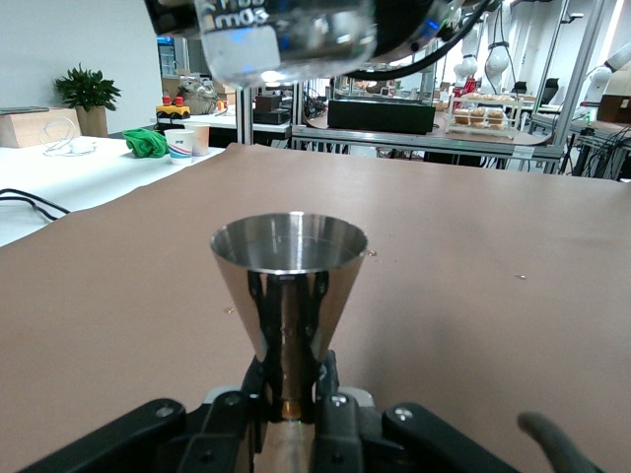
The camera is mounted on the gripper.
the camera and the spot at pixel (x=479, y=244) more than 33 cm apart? yes
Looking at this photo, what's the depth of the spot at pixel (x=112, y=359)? Depth: 32.0 cm.
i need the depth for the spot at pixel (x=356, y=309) Maybe 40.9 cm.
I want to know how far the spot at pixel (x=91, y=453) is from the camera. That's 9.2 cm.
